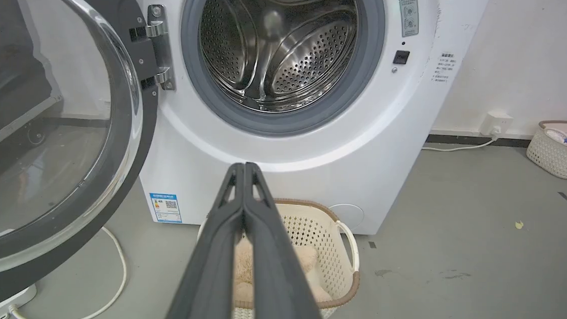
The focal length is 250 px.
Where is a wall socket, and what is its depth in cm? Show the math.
Location: (497, 120)
Opposite edges: (490, 135), (502, 112)
Size in pixels = √((502 - 490)² + (135 - 112)²) = 26 px
Physical size ≈ 11.0 cm
Distance from the camera = focal length × physical size / size in pixels = 250 × 11.0 / 26 = 105.8 cm
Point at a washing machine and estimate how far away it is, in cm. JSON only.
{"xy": [186, 77], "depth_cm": 46.1}
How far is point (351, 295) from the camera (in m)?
0.405
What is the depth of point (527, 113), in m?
1.012
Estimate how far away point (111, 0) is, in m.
0.307
